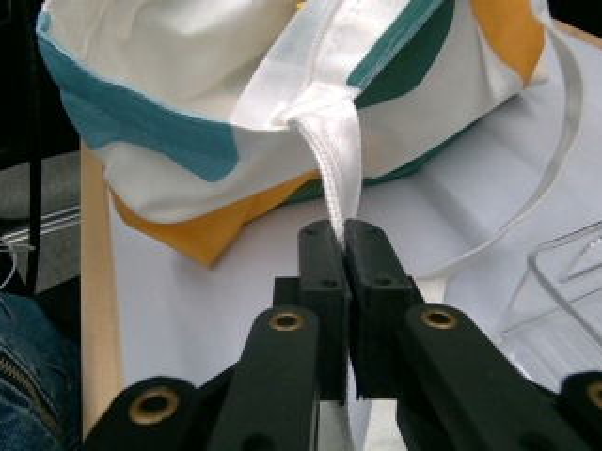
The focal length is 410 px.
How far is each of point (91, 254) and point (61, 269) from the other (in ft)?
3.350

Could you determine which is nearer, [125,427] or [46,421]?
[125,427]

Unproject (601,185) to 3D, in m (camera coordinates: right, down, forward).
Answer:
(0.217, -0.029, 0.292)

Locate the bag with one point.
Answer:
(217, 104)

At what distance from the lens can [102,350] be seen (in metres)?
0.236

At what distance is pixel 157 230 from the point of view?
23.1 cm

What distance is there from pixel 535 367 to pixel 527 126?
220 millimetres

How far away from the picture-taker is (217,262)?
0.271 meters

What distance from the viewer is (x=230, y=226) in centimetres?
25.9

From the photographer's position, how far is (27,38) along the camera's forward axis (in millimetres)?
362

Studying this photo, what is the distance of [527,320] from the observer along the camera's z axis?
0.739 feet

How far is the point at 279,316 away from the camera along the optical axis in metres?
0.070

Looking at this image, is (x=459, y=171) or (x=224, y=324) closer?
(x=224, y=324)

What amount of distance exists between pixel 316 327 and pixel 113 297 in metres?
0.232

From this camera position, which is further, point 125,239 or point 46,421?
point 125,239

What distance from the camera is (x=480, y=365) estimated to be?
0.057 m

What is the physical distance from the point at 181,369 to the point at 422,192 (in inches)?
7.87

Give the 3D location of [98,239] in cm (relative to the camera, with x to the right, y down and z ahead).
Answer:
(-14.9, 1.0, 30.2)
